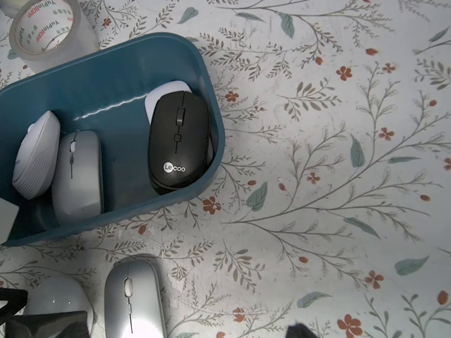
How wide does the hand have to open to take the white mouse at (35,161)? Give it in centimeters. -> ~4.1 cm
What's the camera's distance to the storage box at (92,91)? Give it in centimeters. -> ~28.2 cm
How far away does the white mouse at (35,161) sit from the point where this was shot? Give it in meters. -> ~0.250 m
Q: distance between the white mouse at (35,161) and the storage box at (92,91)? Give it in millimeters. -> ~99 mm
